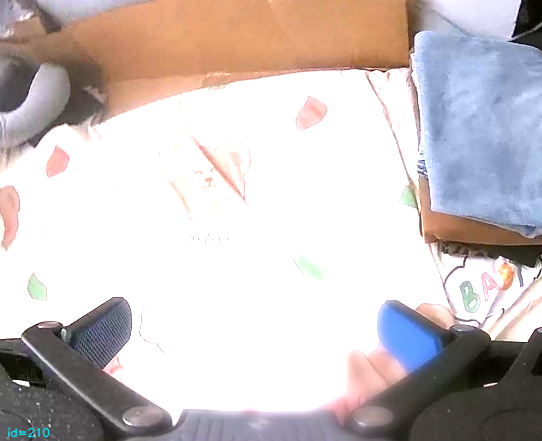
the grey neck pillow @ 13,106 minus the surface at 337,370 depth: 24.8 cm.
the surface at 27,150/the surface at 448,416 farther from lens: The surface at 27,150.
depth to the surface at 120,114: 84.3 cm.
